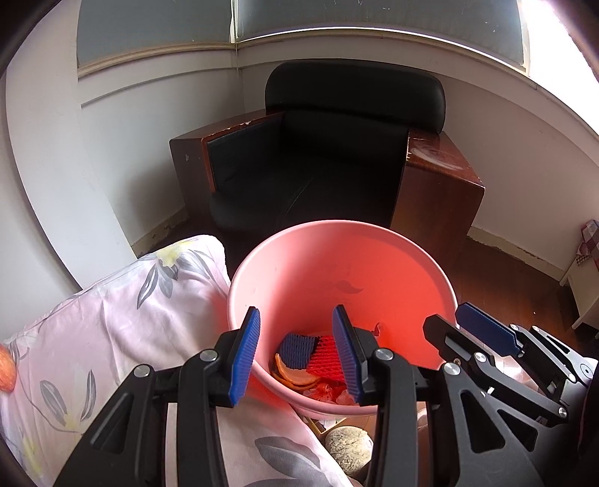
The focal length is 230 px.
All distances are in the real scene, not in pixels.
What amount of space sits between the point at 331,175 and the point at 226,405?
784 mm

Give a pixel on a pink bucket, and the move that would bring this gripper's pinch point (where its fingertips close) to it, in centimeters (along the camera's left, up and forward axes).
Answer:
[337, 269], offset (-5.7, 1.2, 20.0)

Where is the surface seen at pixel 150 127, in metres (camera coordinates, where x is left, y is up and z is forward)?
(0.702, 0.601, 0.809)

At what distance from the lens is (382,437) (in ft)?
0.14

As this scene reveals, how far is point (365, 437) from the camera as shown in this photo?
0.42m

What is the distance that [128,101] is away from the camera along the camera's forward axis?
2.085ft

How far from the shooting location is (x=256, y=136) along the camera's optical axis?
792 millimetres

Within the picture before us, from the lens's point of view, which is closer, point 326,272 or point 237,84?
point 326,272

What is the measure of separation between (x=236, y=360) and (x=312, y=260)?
0.24 m

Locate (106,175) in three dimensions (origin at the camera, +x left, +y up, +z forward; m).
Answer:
(0.841, 0.347, 0.710)

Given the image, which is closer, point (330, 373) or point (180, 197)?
point (330, 373)

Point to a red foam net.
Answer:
(324, 357)

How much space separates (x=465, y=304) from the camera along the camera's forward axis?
0.431ft

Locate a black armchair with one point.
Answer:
(322,157)

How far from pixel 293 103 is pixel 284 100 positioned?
48mm

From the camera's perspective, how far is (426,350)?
196mm

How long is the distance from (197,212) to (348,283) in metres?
0.67

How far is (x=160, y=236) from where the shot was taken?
1.08 meters

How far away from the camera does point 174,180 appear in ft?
3.52

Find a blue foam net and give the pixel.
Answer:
(297, 350)

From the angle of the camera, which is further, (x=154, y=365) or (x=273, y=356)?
(x=273, y=356)
